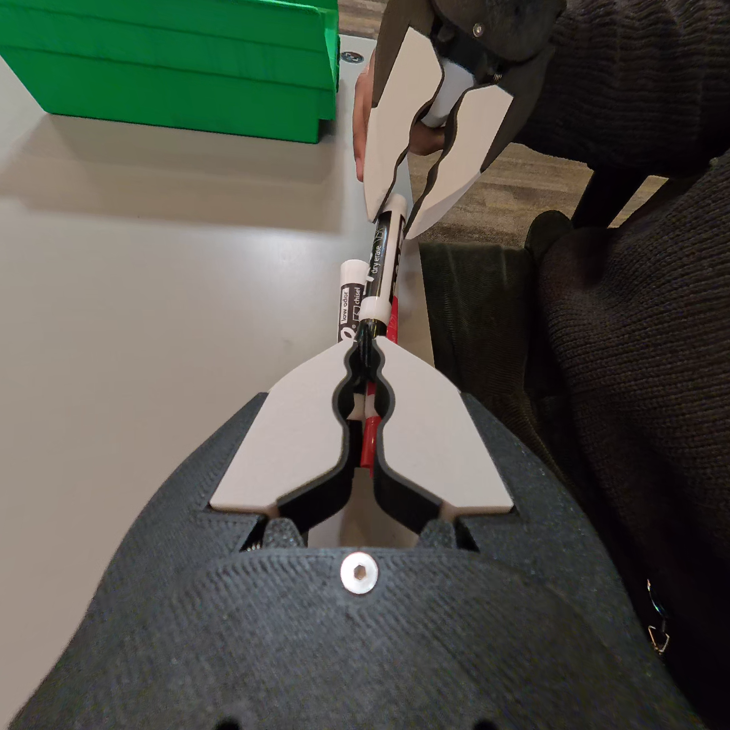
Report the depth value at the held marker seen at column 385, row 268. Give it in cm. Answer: ~16.6 centimeters
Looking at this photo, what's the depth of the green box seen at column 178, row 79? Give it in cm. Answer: ~27.6 centimeters
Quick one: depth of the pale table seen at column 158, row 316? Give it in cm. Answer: ~21.4 centimeters
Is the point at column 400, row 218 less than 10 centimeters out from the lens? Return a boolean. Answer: false
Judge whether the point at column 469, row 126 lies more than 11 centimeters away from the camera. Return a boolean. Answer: true
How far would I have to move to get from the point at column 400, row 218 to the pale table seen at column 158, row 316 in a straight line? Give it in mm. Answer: ~177 millimeters
